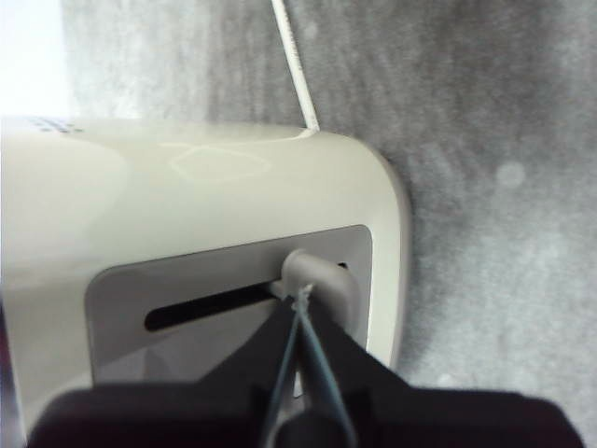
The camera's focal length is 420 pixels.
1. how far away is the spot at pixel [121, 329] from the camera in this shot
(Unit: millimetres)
111
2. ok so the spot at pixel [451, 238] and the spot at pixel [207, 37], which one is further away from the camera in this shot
spot at pixel [207, 37]
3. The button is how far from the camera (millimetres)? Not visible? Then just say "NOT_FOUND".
135
